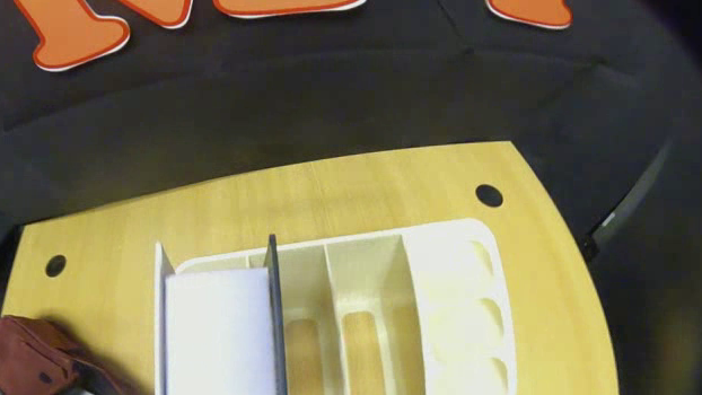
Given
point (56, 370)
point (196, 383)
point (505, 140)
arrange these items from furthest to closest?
point (505, 140) > point (56, 370) > point (196, 383)

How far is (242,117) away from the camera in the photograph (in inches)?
19.41

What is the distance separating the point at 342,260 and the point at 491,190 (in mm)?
413

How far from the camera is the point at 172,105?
42.3 centimetres

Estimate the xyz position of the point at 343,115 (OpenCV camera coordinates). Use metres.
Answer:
(-0.004, -0.141, 0.544)

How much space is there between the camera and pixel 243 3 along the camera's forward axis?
310 mm

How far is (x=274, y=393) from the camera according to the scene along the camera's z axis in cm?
8.7

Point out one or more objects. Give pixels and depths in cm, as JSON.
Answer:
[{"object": "bookshelf", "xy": [461, 331], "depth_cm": 33.6}]

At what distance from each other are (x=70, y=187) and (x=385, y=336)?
609 mm

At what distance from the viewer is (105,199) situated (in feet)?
1.93

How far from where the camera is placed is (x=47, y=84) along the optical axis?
12.04 inches

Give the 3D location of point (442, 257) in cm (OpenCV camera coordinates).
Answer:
(10.1, 6.6, 37.7)

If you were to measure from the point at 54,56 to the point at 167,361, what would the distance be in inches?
16.05

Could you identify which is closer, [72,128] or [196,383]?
[196,383]

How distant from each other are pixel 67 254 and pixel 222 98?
492 millimetres

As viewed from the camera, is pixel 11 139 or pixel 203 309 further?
pixel 11 139

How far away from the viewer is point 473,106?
0.57 metres

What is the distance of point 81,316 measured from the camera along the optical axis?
463 mm
